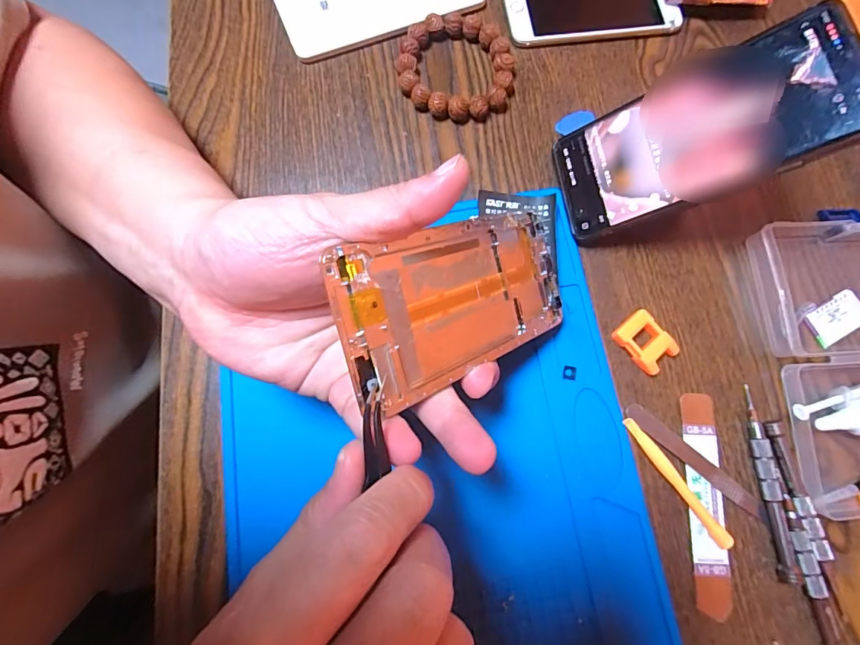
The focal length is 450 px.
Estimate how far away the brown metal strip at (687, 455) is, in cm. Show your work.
Opposite edges: (627, 406), (766, 518)
Physical size parallel to the image plane ≈ 10.5 cm
Size in the image = √((766 - 627)² + (518 - 406)²) = 179 px
Depth = focal length · physical size / size in the image = 450 · 10.5 / 179 = 26.4 cm
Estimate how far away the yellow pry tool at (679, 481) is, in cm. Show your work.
Opposite edges: (625, 417), (730, 548)
Physical size parallel to the image plane ≈ 9.7 cm
Size in the image = √((730 - 625)² + (548 - 417)²) = 168 px
Depth = focal length · physical size / size in the image = 450 · 9.7 / 168 = 26.0 cm
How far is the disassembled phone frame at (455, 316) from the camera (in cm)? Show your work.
Opposite edges: (339, 338), (557, 277)
Physical size parallel to the image plane ≈ 11.0 cm
Size in the image = √((557 - 339)² + (338 - 277)²) = 226 px
Depth = focal length · physical size / size in the image = 450 · 11.0 / 226 = 21.9 cm
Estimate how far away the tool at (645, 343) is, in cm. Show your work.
Opposite edges: (616, 328), (659, 373)
Physical size parallel to the image plane ≈ 3.9 cm
Size in the image = √((659 - 616)² + (373 - 328)²) = 62 px
Depth = focal length · physical size / size in the image = 450 · 3.9 / 62 = 28.3 cm
